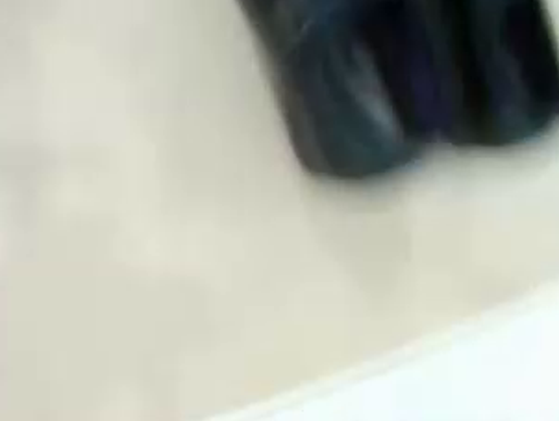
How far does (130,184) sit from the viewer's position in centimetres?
39.5

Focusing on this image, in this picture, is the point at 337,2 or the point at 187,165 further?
the point at 187,165

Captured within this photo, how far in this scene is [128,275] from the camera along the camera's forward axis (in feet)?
1.29

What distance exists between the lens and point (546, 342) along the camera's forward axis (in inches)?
27.74

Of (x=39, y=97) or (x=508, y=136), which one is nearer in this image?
(x=39, y=97)

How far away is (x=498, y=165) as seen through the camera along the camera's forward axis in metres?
0.50

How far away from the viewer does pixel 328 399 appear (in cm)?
60.4

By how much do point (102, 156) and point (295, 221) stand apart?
0.426 ft

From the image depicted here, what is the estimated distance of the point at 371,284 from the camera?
459mm

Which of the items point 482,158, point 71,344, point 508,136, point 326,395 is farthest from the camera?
point 326,395

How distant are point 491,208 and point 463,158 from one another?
0.148ft

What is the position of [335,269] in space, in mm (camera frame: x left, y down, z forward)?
(-38, 39, 448)

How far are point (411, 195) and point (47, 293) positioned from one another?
255mm

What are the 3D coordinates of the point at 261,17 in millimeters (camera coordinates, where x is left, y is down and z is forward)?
(8, -122, 416)

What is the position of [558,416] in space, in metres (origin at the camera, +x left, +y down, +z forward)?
(-0.332, 0.227, 0.717)

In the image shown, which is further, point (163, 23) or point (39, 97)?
point (163, 23)

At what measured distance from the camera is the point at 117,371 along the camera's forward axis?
0.39 m

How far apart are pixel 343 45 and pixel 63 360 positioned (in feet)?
0.80

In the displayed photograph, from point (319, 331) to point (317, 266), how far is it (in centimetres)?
4.3

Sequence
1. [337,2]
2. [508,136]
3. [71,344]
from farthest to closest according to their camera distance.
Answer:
1. [508,136]
2. [71,344]
3. [337,2]

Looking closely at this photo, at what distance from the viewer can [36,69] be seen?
374 millimetres

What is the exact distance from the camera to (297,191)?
437 mm

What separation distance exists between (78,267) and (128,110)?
0.10 meters
